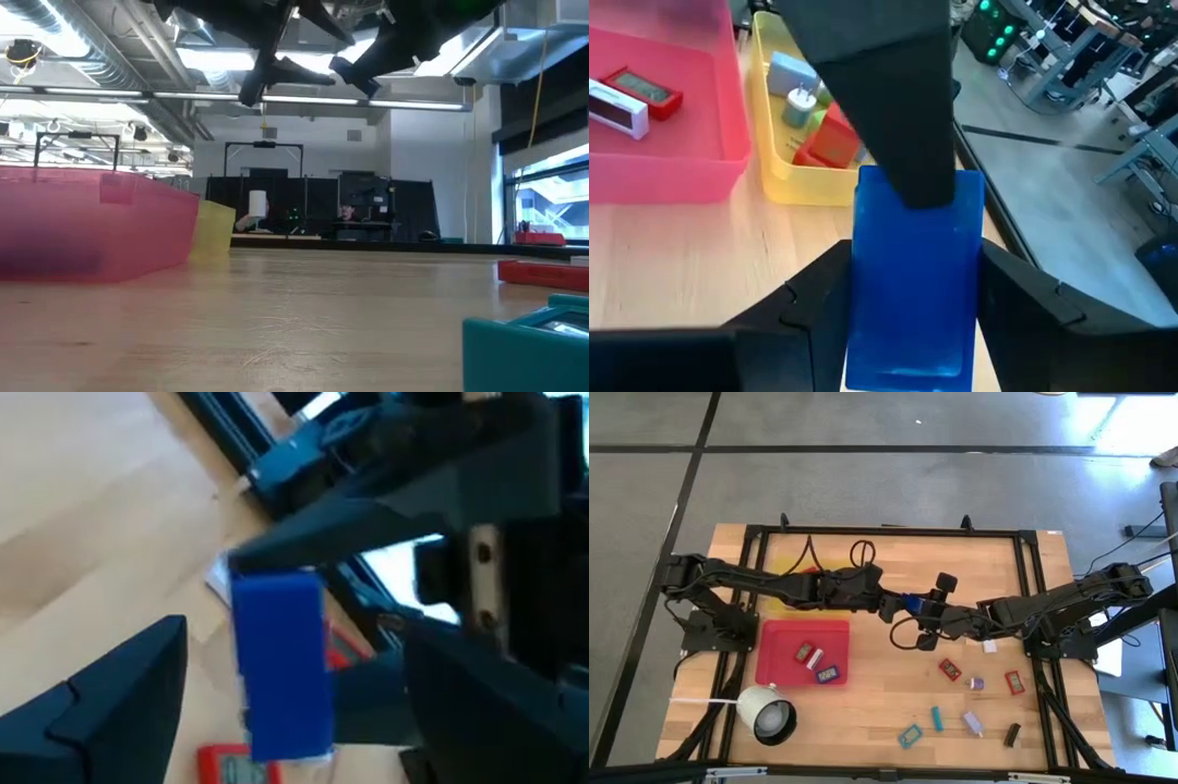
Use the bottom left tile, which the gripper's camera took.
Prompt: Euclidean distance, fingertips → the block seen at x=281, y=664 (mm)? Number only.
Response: 5

